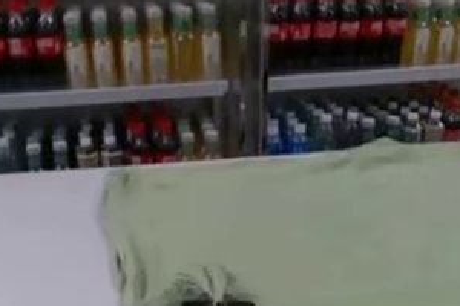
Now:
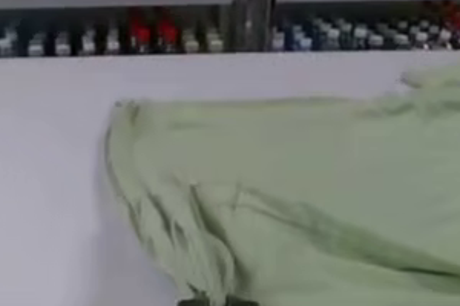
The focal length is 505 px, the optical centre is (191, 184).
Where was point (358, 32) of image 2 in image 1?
[349, 115]
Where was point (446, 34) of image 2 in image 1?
[437, 113]
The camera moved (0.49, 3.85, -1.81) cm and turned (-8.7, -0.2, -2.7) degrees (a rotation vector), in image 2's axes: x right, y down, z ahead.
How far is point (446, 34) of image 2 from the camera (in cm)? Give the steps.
Same point in image 1: (437, 113)
Lens distortion: small
Corrected for the turn = (437, 113) rotated by (8.7, 0.2, 2.7) degrees = (452, 45)
Shift in y = 45 − 34 = 11 px
Pixels from centre = 45 − 184 = -139 px
Depth = (focal length × move down − pixels from centre × move ahead) ÷ shift = (505 × 3.85 − (-139) × (-1.81)) ÷ 11 = (1944.25 − 251.59) ÷ 11 = 1692.66 ÷ 11 = 153.9 cm
